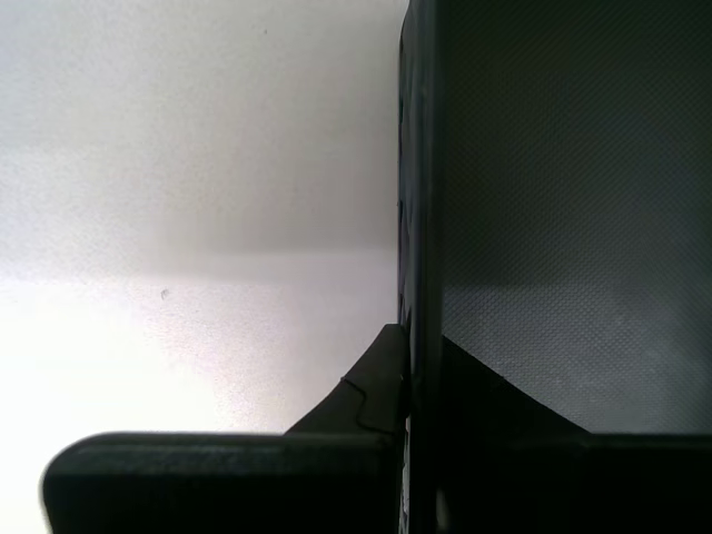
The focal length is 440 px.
The depth of the dark wall at (x=534, y=200) is 126mm.
Relative to the camera, the spot at (x=97, y=238) sits at a depth of 131mm.
Given the spot at (x=464, y=76) and the spot at (x=218, y=426), the farther one from the lens is the spot at (x=218, y=426).
The spot at (x=537, y=343) has a depth from the camera of 134mm.
The estimated distance from the spot at (x=547, y=269) to the dark wall at (x=534, y=200) is 21mm.
